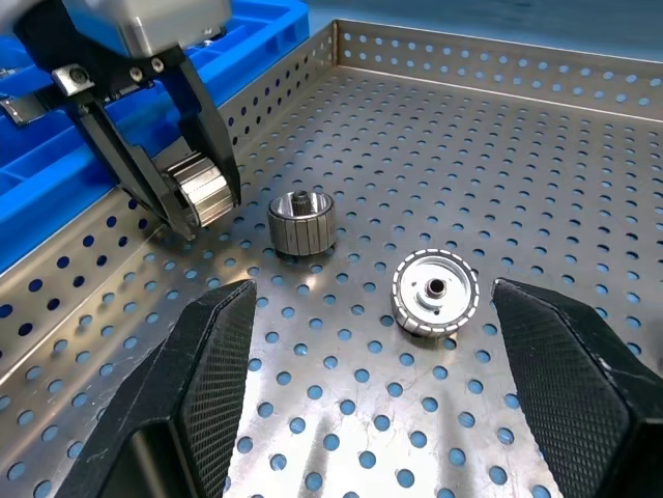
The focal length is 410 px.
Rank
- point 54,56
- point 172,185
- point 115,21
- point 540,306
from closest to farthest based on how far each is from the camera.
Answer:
point 540,306
point 115,21
point 54,56
point 172,185

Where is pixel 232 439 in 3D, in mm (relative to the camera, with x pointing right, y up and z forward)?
(-18, -36, 79)

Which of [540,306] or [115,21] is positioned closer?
[540,306]

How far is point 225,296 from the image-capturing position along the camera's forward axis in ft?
0.280

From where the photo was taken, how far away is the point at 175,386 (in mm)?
61

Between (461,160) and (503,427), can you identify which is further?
(461,160)

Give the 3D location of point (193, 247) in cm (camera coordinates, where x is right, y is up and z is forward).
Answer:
(-7.7, 0.3, 23.7)

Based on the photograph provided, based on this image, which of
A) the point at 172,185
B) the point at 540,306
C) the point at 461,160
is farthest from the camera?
the point at 461,160

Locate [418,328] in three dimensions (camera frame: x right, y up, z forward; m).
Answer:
(0.041, -0.034, 0.182)

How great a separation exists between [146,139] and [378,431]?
0.188m

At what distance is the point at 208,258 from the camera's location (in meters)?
0.230

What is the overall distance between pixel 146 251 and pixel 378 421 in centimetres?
16.0

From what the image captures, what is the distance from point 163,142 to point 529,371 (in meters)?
0.220

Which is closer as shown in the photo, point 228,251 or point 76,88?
point 76,88

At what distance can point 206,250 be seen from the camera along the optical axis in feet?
0.771

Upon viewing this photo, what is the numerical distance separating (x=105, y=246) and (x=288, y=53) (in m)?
0.211

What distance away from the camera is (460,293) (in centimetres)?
18.6

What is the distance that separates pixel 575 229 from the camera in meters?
0.229

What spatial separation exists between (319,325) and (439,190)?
4.82 inches

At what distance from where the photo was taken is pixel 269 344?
7.53 inches

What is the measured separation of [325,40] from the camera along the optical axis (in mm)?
373

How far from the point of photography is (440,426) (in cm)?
16.2

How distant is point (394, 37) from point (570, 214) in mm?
225
